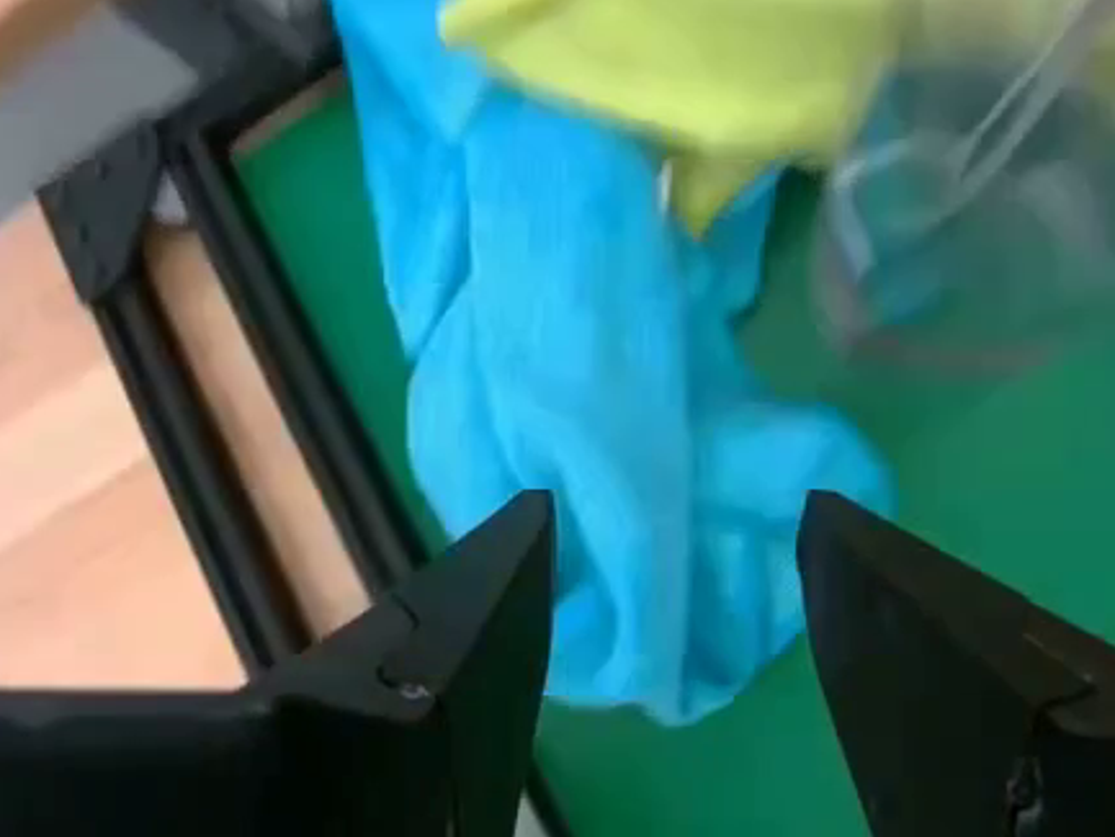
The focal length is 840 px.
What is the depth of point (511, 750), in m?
0.080
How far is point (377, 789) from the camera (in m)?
0.046
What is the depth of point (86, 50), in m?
0.387
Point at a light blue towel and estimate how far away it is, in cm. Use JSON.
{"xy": [588, 400], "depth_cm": 25.0}
